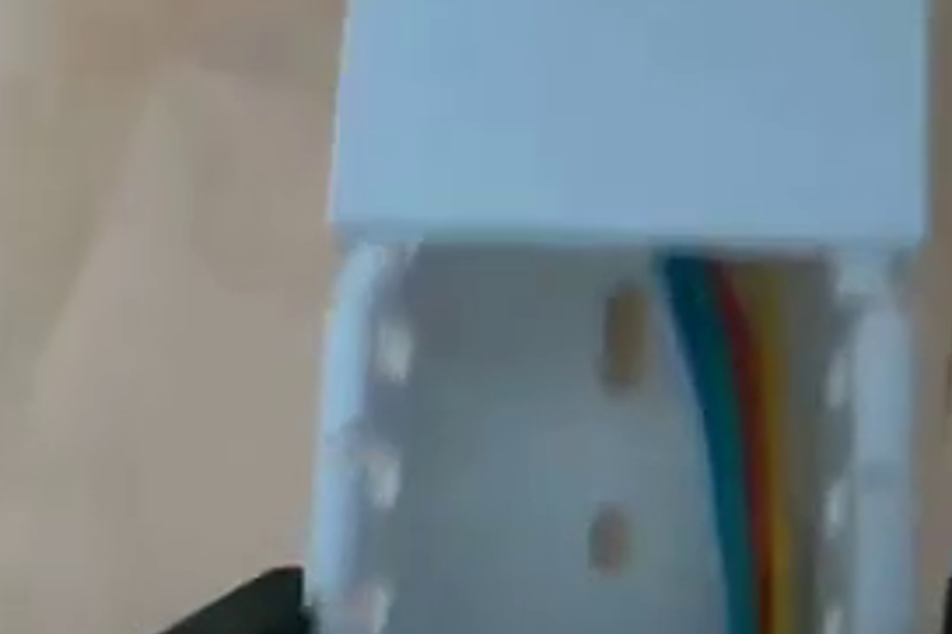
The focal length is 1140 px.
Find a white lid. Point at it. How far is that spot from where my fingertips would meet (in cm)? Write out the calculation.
Where the fingertips would meet: at (650, 632), depth: about 11.0 cm
White lid: at (631, 54), depth: about 10.3 cm
Ahead = object depth - fingertip depth = 10.3 - 11.0 = -0.7 cm
Right of the fingertips: about -0.2 cm
Down from the fingertips: about -5.3 cm
Straight-line distance = sqrt(ahead^2 + right^2 + down^2) = sqrt((-0.7)^2 + (-0.2)^2 + (-5.3)^2) = 5.3 cm
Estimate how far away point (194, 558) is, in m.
0.145
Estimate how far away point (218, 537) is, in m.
0.145
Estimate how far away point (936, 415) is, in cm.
13.9
